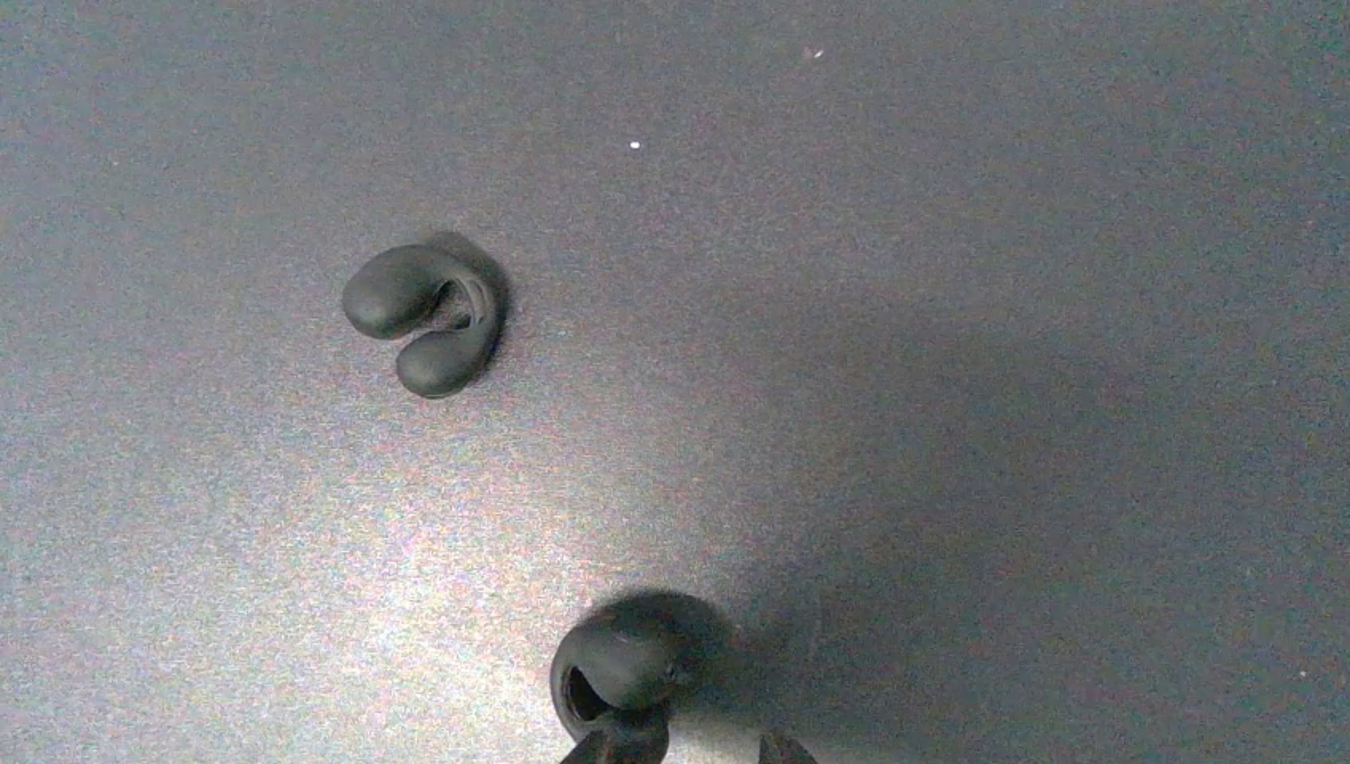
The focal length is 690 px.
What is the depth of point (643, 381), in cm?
12.0
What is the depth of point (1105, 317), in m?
0.107
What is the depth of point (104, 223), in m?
0.141
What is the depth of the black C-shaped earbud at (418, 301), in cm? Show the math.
Actual span ≈ 2.6 cm
Edge pixels: (379, 255), (477, 371)
Span in pixels = √((477 − 379)² + (371 − 255)²) = 152 px
Depth = focal length × actual span / span in pixels = 690 × 2.6 / 152 = 11.8 cm
